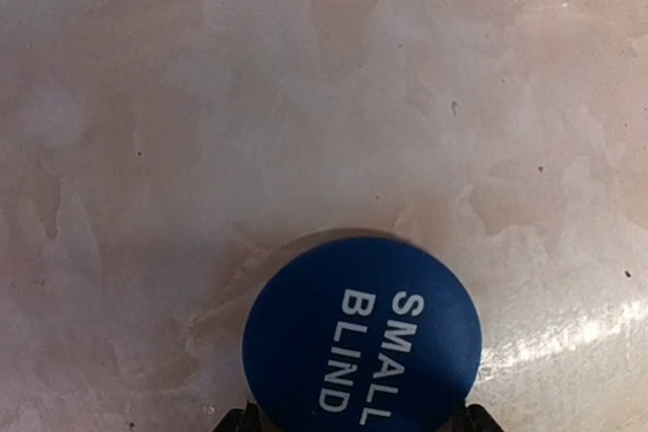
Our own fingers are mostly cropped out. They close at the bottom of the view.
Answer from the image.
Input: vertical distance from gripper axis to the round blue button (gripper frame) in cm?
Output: 2.1 cm up
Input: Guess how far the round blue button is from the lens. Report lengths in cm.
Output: around 9.2 cm
